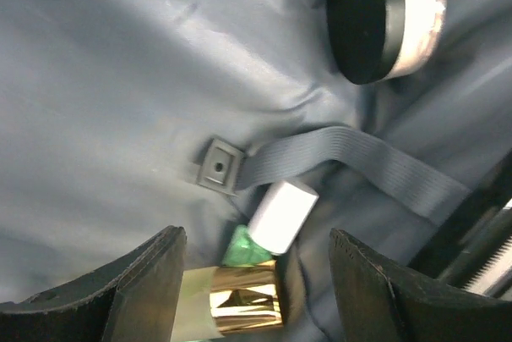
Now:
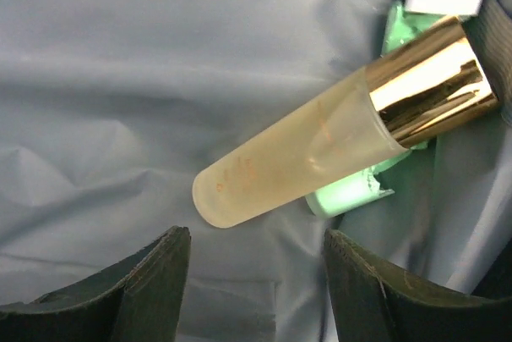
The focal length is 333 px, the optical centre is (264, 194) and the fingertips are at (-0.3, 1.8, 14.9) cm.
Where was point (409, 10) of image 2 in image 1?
[248, 235]
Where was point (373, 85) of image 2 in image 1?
[215, 289]
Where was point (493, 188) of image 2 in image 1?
out of view
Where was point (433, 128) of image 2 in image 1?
[244, 330]
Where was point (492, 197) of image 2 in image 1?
out of view
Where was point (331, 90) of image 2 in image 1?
[184, 277]
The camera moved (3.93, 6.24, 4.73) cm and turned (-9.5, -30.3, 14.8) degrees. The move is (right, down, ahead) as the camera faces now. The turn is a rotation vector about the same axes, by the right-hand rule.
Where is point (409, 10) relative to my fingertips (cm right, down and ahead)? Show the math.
Same point in image 1: (248, 235)
Lens distortion: small
With the camera's turn undone = (248, 235) rotated by (9.5, 30.3, -14.8) degrees = (441, 158)
Disparity in y = 158 − 10 = 148 px
Pixels from centre = 158 − 194 = -36 px
Depth = (focal length × move down − pixels from centre × move ahead) ÷ disparity = (333 × 6.24 − (-36) × 4.73) ÷ 148 = (2077.92 − (-170.28)) ÷ 148 = 2248.2 ÷ 148 = 15.2 cm
Right of the camera = (x − centre x) × depth ÷ focal length = (409 − 264) × 15.2 ÷ 333 = 6.6 cm
Down from the camera = (y − centre y) × depth ÷ focal length = (10 − 194) × 15.2 ÷ 333 = -8.4 cm
From the fingertips = (right, down, depth) − fingertips = (6.6, -8.4, 15.2) − (-0.3, 1.8, 14.9) = (6.9, -10.2, 0.3) cm
Would the fingertips close on that exact spot? no
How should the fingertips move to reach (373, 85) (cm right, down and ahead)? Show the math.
Same point in image 1: (215, 289)
Lens distortion: small
With the camera's turn undone = (215, 289) rotated by (9.5, 30.3, -14.8) degrees = (416, 222)
Disparity in y = 222 − 85 = 137 px
Pixels from centre = 222 − 194 = 28 px
Depth = (focal length × move down − pixels from centre × move ahead) ÷ disparity = (333 × 6.24 − 28 × 4.73) ÷ 137 = (2077.92 − 132.44) ÷ 137 = 1945.48 ÷ 137 = 14.2 cm
Right of the camera = (x − centre x) × depth ÷ focal length = (373 − 264) × 14.2 ÷ 333 = 4.6 cm
Down from the camera = (y − centre y) × depth ÷ focal length = (85 − 194) × 14.2 ÷ 333 = -4.6 cm
From the fingertips = (right, down, depth) − fingertips = (4.6, -4.6, 14.2) − (-0.3, 1.8, 14.9) = (4.9, -6.4, -0.7) cm
Would the fingertips close on that exact spot? no
